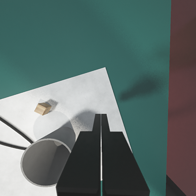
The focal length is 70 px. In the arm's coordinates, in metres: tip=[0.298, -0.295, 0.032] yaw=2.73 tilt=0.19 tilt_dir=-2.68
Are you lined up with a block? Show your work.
Block: at (42, 109)
Where the gripper would land: (97, 110)
Gap right in the image ≈ -0.140 m
Gap up in the image ≈ 0.012 m
Image right, in the arm's axes = (cos(yaw), sin(yaw)) = (cos(2.73), sin(2.73)) = (-0.916, 0.400)
Image up, in the arm's axes = (-sin(yaw), cos(yaw)) = (-0.400, -0.916)
Move = gap right · image right + gap up · image up = -0.140 · (-0.916, 0.400) + 0.012 · (-0.400, -0.916) = (0.123, -0.067) m
Goal = tip + move = (0.298, -0.295) + (0.123, -0.067) = (0.421, -0.362) m
Length of the move = √(0.123² + (-0.067)²) = 0.140 m
Lined up (within 0.02 m)? 0.140 ≥ 0.02, so no
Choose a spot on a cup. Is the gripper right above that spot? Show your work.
Cup: at (48, 157)
Where the gripper would land: (97, 110)
Gap right in the image ≈ -0.122 m
Gap up in the image ≈ -0.102 m
Image right, in the arm's axes = (cos(yaw), sin(yaw)) = (cos(2.73), sin(2.73)) = (-0.916, 0.400)
Image up, in the arm's axes = (-sin(yaw), cos(yaw)) = (-0.400, -0.916)
Move = gap right · image right + gap up · image up = -0.122 · (-0.916, 0.400) + (-0.102) · (-0.400, -0.916) = (0.153, 0.045) m
Goal = tip + move = (0.298, -0.295) + (0.153, 0.045) = (0.451, -0.250) m
Length of the move = √(0.153² + 0.045²) = 0.159 m
Lined up (within 0.02 m)? 0.159 ≥ 0.02, so no
